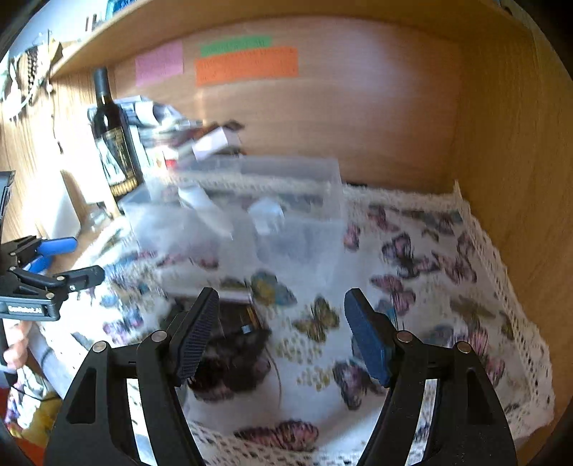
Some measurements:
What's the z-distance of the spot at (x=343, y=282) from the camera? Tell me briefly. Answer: 0.218 m.
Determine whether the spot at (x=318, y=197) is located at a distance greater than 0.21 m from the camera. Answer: yes
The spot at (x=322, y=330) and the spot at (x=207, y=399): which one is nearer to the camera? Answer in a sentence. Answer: The nearer one is the spot at (x=207, y=399).
